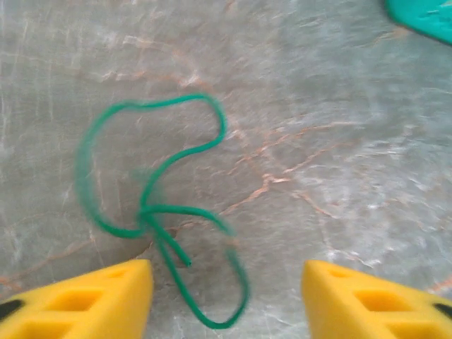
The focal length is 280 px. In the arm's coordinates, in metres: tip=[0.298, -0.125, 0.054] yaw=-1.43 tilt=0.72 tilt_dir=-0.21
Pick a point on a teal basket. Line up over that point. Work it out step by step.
Teal basket: at (429, 17)
Spot straight below the gripper: (202, 260)
Gap right in the picture: about 0.140 m
Gap up in the picture: about 0.146 m
Picture right, in the arm's axes = (cos(yaw), sin(yaw)) = (cos(-1.43), sin(-1.43)) = (0.140, -0.990)
Picture up, in the arm's axes = (-sin(yaw), cos(yaw)) = (0.990, 0.140)
Move = gap right * picture right + gap up * picture up = 0.140 * (0.140, -0.990) + 0.146 * (0.990, 0.140) = (0.164, -0.118) m
Goal = tip + move = (0.298, -0.125) + (0.164, -0.118) = (0.462, -0.243) m
Distance to move = sqrt(0.164^2 + (-0.118)^2) = 0.202 m
Lined up to begin with (within 0.02 m)? 0.202 >= 0.02, so no
